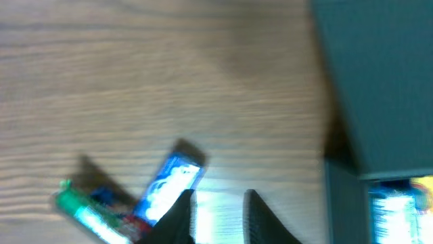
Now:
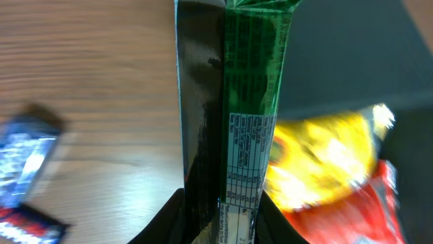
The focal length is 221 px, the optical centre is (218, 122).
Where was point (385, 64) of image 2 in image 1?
out of view
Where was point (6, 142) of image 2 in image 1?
[167, 174]
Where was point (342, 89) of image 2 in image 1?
out of view
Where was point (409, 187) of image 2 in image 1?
out of view
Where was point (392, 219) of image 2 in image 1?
out of view
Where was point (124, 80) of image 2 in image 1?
[259, 121]
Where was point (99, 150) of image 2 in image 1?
[232, 183]
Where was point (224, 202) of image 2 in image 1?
moved
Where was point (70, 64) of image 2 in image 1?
[215, 107]
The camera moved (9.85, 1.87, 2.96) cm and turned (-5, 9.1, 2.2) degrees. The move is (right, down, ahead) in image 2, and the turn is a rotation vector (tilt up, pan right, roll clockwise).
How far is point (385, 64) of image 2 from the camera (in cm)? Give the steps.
Match in image 1: out of view, so can't triangulate
Estimated depth ≈ 17.0 cm
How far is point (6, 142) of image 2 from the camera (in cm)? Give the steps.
Match in image 1: (167, 174)
Lens distortion: small
Without the rotation = (167, 174) rotated by (5, -9.1, -2.2) degrees = (131, 159)
Parallax in x = 131 - 6 = 125 px
Pixels from centre = 131 - 218 = -87 px
Depth = (focal length * move right - pixels from centre * move ahead) / parallax = (221 * 9.85 - (-87) * 2.96) / 125 = (2176.85 - (-257.52)) / 125 = 2434.37 / 125 = 19.5 cm
